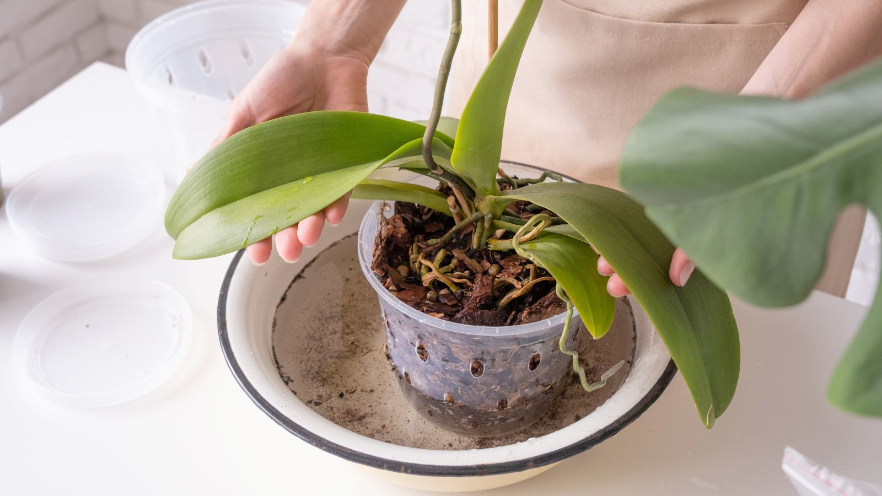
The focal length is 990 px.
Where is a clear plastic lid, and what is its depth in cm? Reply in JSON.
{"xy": [103, 340], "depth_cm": 75.2}
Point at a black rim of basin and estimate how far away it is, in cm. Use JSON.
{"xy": [405, 464], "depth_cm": 55.7}
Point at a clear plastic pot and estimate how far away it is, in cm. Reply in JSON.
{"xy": [469, 361], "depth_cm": 59.3}
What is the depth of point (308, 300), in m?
0.721
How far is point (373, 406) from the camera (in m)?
0.665
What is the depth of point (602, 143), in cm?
82.3
